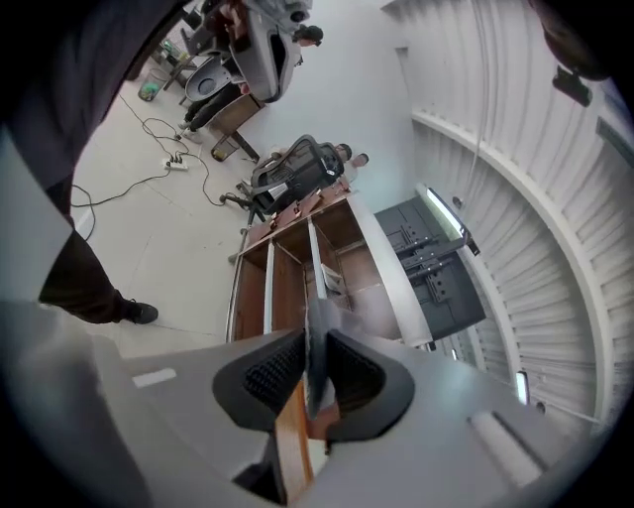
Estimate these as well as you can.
For this image, is the spot at column 234, row 195 less than 9 ft away from the camera?
Yep
What is the distance between the camera and the spot at column 384, row 157? (Unit: feet)
Looking through the camera, the spot at column 384, row 157 is about 8 ft away.
closer one? the spot at column 391, row 181 / the spot at column 391, row 151
Of the spot at column 391, row 181 and the spot at column 391, row 151, the one in front from the camera's view is the spot at column 391, row 151.
How far apart are the spot at column 384, row 157 and the spot at column 376, row 130 in real space, point to point? (Unit: feet)
The spot at column 384, row 157 and the spot at column 376, row 130 sit about 2 ft from each other.
